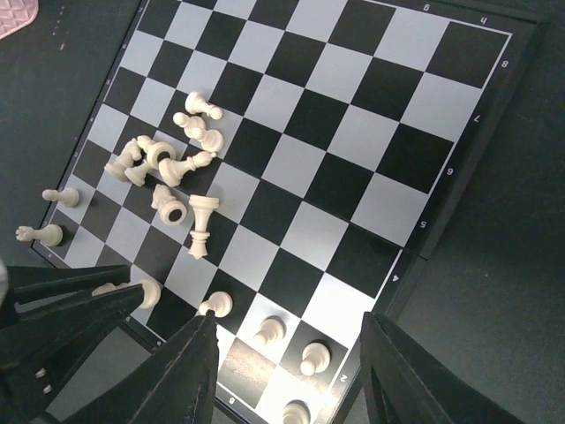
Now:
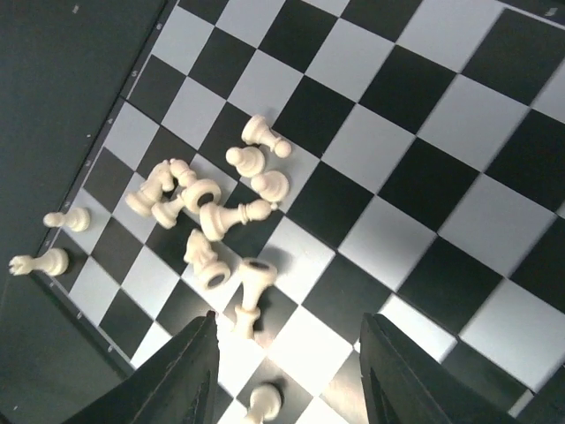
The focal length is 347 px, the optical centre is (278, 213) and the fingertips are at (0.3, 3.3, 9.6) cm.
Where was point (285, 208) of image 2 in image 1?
[222, 156]
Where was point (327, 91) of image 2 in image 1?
[244, 70]
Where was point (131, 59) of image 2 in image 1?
[105, 72]
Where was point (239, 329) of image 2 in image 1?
[194, 247]
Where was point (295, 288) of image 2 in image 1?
[234, 212]
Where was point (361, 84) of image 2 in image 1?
[265, 61]
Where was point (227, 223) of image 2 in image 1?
[180, 172]
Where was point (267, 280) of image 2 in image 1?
[212, 205]
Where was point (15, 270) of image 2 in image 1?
[20, 237]
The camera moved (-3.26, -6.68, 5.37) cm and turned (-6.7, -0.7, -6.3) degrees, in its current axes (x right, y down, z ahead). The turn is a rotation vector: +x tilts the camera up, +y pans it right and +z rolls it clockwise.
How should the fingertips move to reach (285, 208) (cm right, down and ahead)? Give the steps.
Match in image 1: (222, 156)
Lens distortion: small
Corrected for the turn = (222, 156) rotated by (6.7, 0.7, 6.3) degrees = (234, 108)
Shift in y = 108 - 208 = -100 px
Pixels from centre = 108 - 213 = -105 px
Depth = (focal length * move down - pixels from centre * move ahead) / shift = (347 * (-6.68) - (-105) * 5.37) / (-100) = (-2317.96 - (-563.85)) / (-100) = -1754.11 / (-100) = 17.5 cm
Right of the camera = (x - centre x) * depth / focal length = (285 - 278) * 17.5 / 347 = 0.4 cm
Down from the camera = (y - centre y) * depth / focal length = (208 - 213) * 17.5 / 347 = -0.3 cm
Offset = (right, down, depth) - fingertips = (0.4, -0.3, 17.5) - (0.3, 3.3, 9.6) = (0.1, -3.6, 7.9) cm
Would closing now pinch that exact spot? no
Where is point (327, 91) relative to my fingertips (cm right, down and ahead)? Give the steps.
Match in image 1: (244, 70)
Lens distortion: small
Corrected for the turn = (244, 70) rotated by (6.7, 0.7, 6.3) degrees = (266, 17)
Shift in y = 17 - 91 = -74 px
Pixels from centre = 17 - 213 = -196 px
Depth = (focal length * move down - pixels from centre * move ahead) / shift = (347 * (-6.68) - (-196) * 5.37) / (-74) = (-2317.96 - (-1052.52)) / (-74) = -1265.44 / (-74) = 17.1 cm
Right of the camera = (x - centre x) * depth / focal length = (327 - 278) * 17.1 / 347 = 2.4 cm
Down from the camera = (y - centre y) * depth / focal length = (91 - 213) * 17.1 / 347 = -6.0 cm
Offset = (right, down, depth) - fingertips = (2.4, -6.0, 17.1) - (0.3, 3.3, 9.6) = (2.1, -9.3, 7.5) cm
Would closing now pinch that exact spot? no
